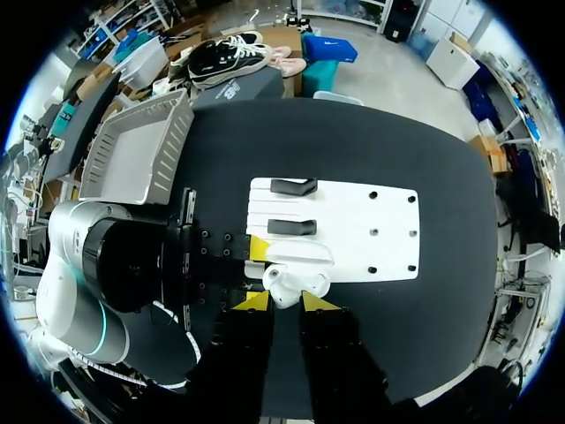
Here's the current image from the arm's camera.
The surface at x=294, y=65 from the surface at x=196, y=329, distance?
92.2 cm.
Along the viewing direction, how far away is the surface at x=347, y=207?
28.4 cm.
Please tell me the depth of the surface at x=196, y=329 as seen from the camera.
27.6 cm.
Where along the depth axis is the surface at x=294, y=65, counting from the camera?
57.3 cm.
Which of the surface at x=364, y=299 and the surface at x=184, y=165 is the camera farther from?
The surface at x=184, y=165.
